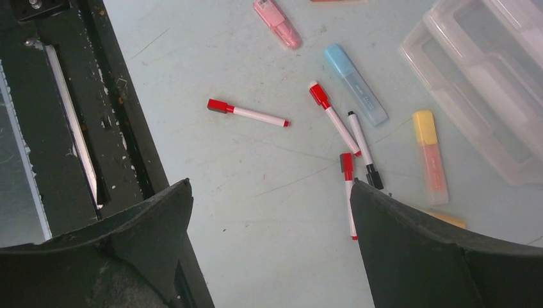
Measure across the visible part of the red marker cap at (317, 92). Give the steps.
Physical size ≈ 4.0 cm
Edge pixels: (311, 82), (327, 107)
Size in pixels = √((327 − 311)² + (107 − 82)²) = 30 px
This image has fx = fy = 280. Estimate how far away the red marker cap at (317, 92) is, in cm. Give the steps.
Depth = focal length × physical size / size in pixels = 280 × 4.0 / 30 = 37.3 cm
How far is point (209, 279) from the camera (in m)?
0.33
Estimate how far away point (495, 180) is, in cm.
34.6
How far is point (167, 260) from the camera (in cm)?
11.2
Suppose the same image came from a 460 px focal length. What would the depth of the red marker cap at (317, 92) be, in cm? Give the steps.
Depth = focal length × physical size / size in pixels = 460 × 4.0 / 30 = 61.3 cm
